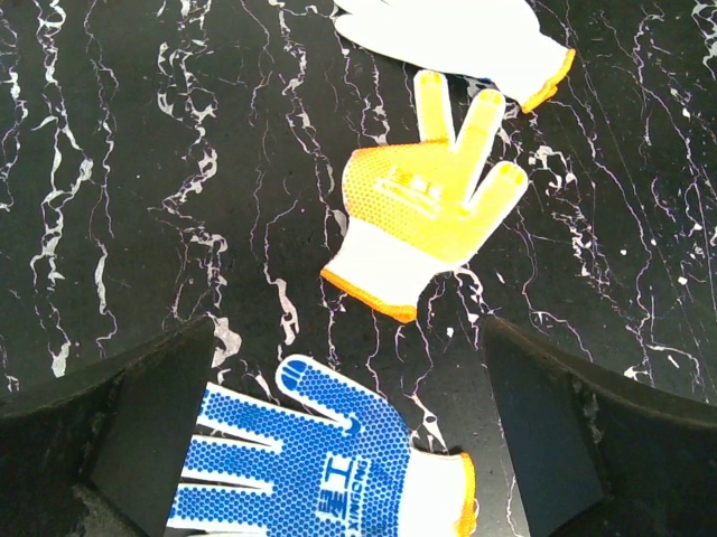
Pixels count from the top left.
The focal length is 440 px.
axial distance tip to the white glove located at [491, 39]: 33cm
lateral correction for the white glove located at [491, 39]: right
